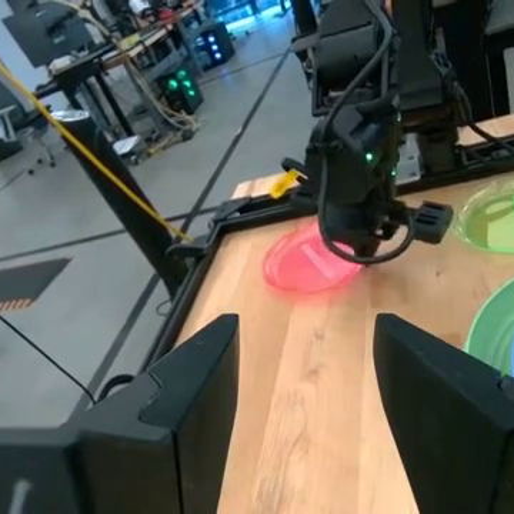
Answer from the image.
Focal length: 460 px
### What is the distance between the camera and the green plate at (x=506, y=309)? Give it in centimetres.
Around 41.3 cm.

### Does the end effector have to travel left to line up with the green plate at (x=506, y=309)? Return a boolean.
False

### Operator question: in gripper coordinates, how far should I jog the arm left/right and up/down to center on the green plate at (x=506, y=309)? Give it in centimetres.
Right by 20.4 cm, down by 12.5 cm.

